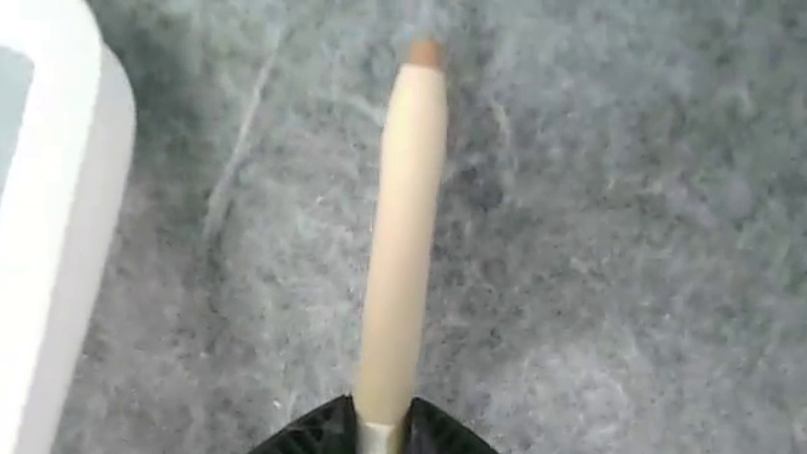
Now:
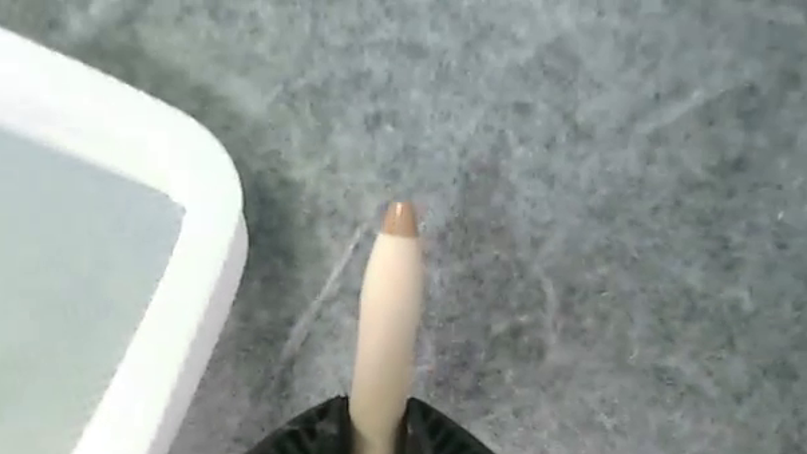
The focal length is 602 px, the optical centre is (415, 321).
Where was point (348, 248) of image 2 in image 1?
[254, 94]
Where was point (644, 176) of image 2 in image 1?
out of view
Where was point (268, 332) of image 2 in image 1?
[186, 209]
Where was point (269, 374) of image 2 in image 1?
[197, 255]
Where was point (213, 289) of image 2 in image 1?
[83, 159]
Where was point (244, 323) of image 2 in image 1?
[156, 201]
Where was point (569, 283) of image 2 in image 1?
[525, 108]
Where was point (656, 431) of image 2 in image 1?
[639, 274]
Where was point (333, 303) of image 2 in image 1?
[250, 165]
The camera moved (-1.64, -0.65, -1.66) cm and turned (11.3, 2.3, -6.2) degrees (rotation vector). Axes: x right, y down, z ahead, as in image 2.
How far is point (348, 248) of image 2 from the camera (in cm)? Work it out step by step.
Match in image 1: (254, 94)
Lens distortion: small
With the camera's turn undone = (254, 94) rotated by (-11.3, -2.3, 6.2) degrees = (256, 204)
Disparity in x = 256 - 348 = -92 px
Pixels from centre = 256 - 415 = -159 px
Depth = (focal length * move right - pixels from centre * move ahead) / disparity = (602 * (-1.64) - (-159) * (-1.66)) / (-92) = (-987.28 - 263.94) / (-92) = -1251.22 / (-92) = 13.6 cm
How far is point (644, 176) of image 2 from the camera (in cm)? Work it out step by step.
Match in image 1: out of view, so can't triangulate
Depth ~ 13.5 cm
